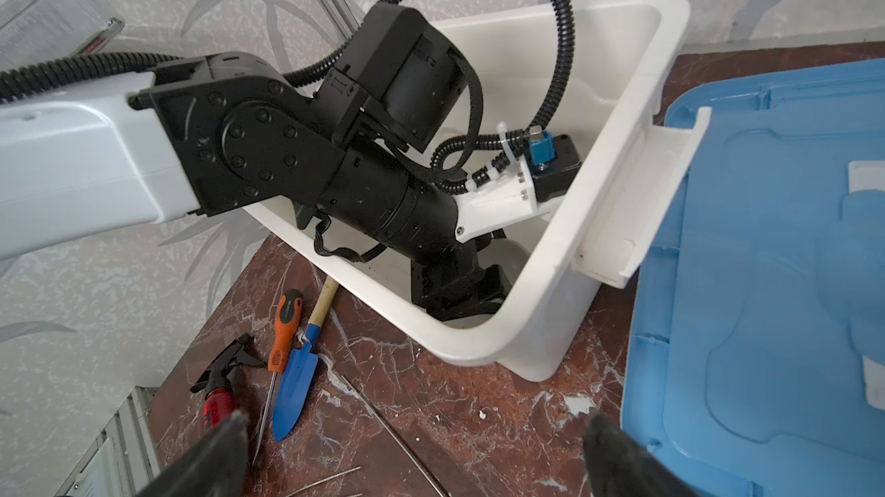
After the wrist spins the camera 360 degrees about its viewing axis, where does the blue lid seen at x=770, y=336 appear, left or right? Right.
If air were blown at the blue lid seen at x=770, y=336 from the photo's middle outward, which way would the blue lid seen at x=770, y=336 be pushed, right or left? Right.
